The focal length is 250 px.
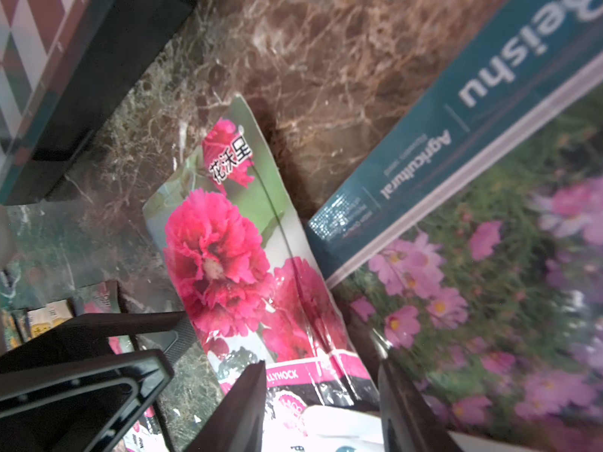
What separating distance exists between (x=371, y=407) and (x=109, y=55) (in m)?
0.18

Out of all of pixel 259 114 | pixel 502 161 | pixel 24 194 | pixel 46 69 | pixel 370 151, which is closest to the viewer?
pixel 502 161

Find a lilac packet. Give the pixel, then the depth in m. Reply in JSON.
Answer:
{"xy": [508, 274], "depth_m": 0.064}

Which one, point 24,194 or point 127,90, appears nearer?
point 127,90

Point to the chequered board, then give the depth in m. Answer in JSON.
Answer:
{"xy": [19, 78], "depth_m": 0.160}

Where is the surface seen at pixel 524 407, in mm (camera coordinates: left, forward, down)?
(-65, 68, 49)

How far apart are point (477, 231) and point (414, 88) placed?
0.04 metres

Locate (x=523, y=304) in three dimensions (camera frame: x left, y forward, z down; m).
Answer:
(-0.059, 0.063, 0.019)

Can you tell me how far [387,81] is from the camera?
0.08 m

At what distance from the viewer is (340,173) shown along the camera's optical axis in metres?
0.09

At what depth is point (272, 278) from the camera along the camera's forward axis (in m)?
0.11

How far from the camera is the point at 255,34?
0.10 meters

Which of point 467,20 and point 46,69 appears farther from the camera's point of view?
point 46,69

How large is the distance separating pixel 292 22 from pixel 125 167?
5.60 inches

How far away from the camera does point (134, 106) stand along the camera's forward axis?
0.508 ft

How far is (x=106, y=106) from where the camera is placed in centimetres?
16.1

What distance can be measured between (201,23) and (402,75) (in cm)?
9.2

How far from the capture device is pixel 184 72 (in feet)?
0.42

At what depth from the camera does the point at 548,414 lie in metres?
0.07
